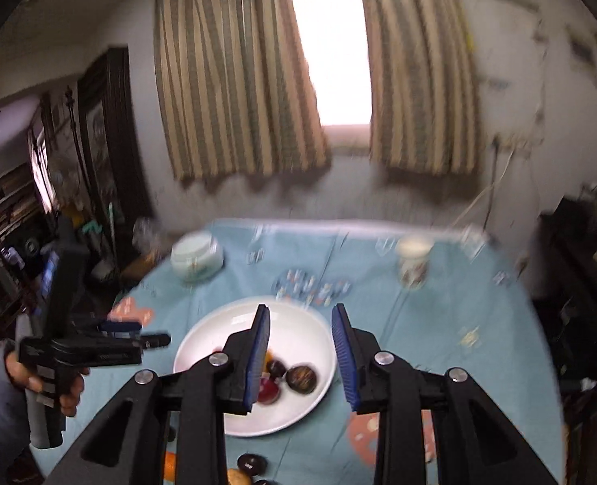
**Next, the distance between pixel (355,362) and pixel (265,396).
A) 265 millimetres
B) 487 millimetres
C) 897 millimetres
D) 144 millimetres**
A

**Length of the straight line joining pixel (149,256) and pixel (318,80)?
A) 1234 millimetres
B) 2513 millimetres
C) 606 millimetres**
A

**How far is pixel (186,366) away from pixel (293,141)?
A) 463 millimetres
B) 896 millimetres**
B

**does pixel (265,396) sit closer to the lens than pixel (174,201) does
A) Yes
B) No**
A

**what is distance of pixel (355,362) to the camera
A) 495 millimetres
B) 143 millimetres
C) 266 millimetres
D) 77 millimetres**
D

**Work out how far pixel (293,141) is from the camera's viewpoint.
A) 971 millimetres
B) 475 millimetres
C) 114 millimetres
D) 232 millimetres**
A

